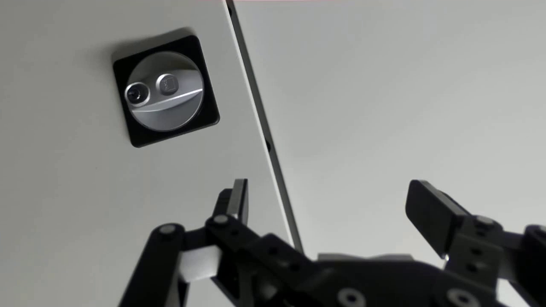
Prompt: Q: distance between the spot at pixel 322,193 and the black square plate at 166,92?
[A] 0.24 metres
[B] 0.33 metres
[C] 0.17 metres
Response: C

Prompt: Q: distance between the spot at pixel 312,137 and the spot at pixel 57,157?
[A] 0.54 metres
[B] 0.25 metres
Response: B

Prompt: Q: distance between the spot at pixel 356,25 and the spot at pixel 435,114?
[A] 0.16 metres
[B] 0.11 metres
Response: B

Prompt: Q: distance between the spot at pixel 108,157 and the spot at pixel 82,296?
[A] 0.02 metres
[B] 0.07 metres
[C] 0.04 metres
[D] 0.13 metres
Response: D

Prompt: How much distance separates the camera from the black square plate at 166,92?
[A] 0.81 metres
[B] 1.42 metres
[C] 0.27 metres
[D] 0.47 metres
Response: C

